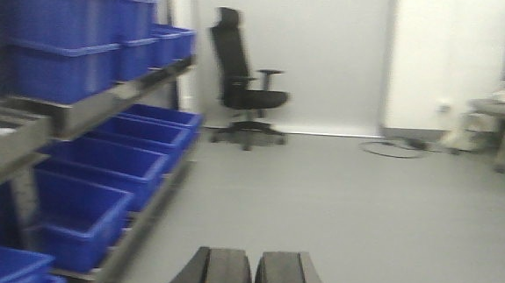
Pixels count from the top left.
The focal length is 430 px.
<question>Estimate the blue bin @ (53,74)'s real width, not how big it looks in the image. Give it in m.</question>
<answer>about 0.129m</answer>
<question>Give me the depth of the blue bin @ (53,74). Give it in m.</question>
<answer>about 1.049m</answer>
